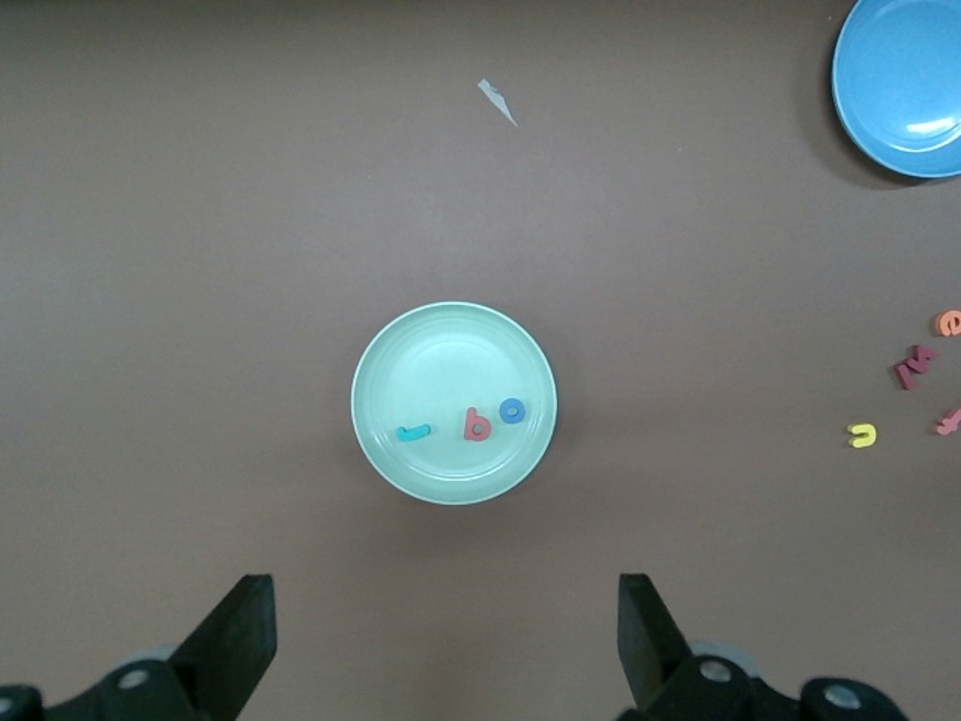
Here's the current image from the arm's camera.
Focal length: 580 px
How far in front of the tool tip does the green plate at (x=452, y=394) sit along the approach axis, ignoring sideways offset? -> 41.8 centimetres
